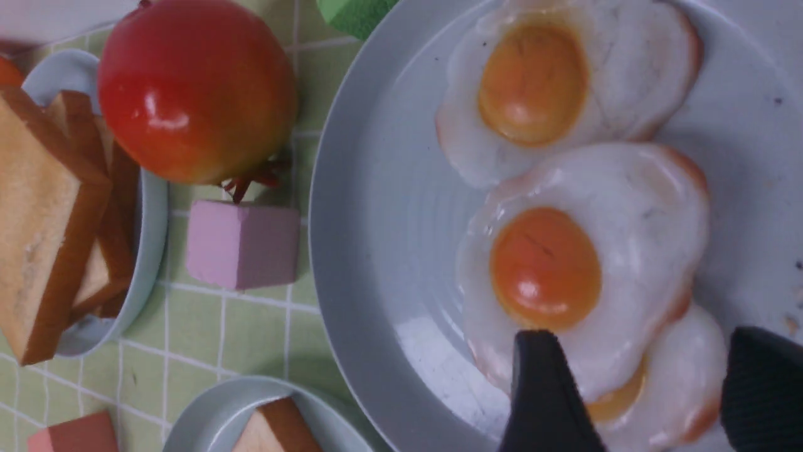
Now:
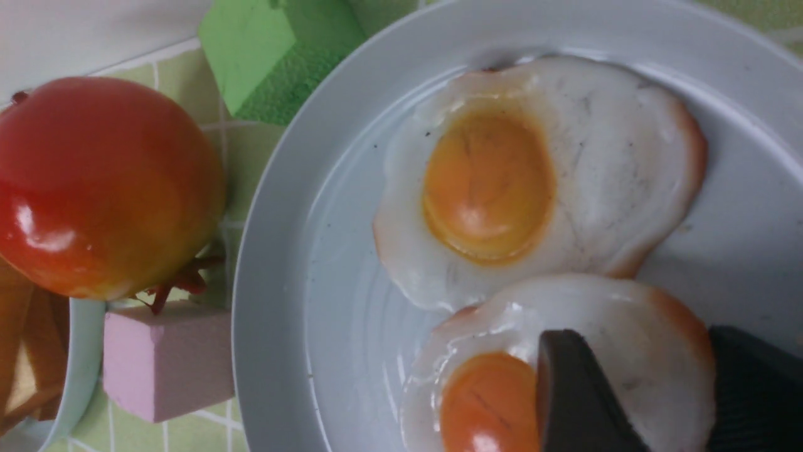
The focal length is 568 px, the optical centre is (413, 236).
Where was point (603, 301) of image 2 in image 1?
[623, 156]
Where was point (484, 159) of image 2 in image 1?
[533, 59]
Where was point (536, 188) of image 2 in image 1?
[574, 79]
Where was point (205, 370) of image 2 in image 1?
[275, 252]
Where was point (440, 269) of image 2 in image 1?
[491, 150]
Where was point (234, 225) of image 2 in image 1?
[303, 133]
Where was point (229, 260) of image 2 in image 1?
[296, 166]
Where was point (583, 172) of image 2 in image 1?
[611, 66]
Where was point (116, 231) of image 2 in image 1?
[222, 119]
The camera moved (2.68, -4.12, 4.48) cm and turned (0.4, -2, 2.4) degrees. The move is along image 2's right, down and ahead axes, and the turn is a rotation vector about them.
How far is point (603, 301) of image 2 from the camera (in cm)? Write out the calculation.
Same point in image 1: (623, 156)
Lens distortion: small
With the camera's turn undone = (623, 156) rotated by (-0.4, 2, -2.4) degrees = (642, 150)
Parallax in y = 150 - 301 = -151 px
Pixels from centre = 150 - 236 = -86 px
Depth = (focal length × move down - pixels from centre × move ahead) / parallax = (568 × (-4.12) - (-86) × 4.48) / (-151) = (-2340.16 - (-385.28)) / (-151) = -1954.88 / (-151) = 12.9 cm
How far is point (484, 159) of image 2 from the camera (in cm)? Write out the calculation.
Same point in image 1: (533, 59)
Lens distortion: small
With the camera's turn undone = (533, 59) rotated by (-0.4, 2, -2.4) degrees = (546, 57)
Parallax in y = 57 - 159 = -102 px
Pixels from centre = 57 - 236 = -179 px
Depth = (focal length × move down - pixels from centre × move ahead) / parallax = (568 × (-4.12) - (-179) × 4.48) / (-102) = (-2340.16 - (-801.92)) / (-102) = -1538.24 / (-102) = 15.1 cm
